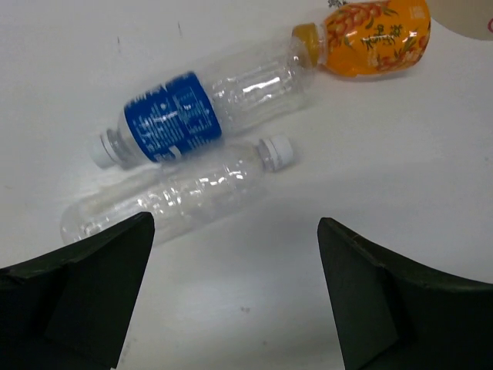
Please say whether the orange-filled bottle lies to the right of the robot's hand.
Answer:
Yes.
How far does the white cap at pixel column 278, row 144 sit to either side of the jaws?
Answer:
My estimate is 3.4 cm to the right.
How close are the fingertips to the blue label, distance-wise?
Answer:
About 13.5 cm from the blue label.
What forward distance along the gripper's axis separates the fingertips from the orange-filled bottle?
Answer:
It's 19.1 cm.
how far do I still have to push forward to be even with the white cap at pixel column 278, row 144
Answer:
Around 12.1 cm to go.
